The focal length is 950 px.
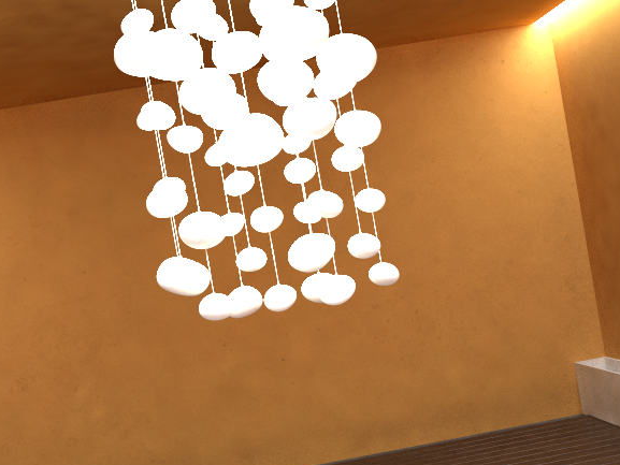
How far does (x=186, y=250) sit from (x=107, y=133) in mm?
1035

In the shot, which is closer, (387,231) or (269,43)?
(269,43)

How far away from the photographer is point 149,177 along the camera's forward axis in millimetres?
7015

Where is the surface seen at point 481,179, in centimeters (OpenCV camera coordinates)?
(130, -40, 732)

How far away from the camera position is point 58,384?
6.88m

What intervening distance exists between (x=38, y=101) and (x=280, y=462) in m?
3.20

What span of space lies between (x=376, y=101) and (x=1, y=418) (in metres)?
3.64

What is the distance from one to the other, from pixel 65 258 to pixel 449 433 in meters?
3.17

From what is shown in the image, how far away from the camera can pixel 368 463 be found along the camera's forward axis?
6830 millimetres

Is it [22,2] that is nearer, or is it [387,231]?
[22,2]

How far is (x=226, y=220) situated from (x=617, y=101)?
4.66 meters

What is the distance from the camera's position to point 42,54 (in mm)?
5540

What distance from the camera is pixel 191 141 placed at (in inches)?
82.0

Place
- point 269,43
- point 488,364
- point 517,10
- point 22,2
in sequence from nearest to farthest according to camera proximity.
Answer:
point 269,43 → point 22,2 → point 517,10 → point 488,364

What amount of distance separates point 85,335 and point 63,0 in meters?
3.02

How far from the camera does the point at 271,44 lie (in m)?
2.06

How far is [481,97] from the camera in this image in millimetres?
7336

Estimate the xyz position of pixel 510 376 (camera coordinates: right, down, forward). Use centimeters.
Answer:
(153, 110, 729)

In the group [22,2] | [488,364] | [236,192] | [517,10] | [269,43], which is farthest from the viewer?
[488,364]

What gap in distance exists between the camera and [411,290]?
7220mm

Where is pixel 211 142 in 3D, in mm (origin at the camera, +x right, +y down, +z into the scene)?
(-735, -668, 7079)

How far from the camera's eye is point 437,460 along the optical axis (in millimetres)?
6591

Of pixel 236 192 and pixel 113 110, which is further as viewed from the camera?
pixel 113 110
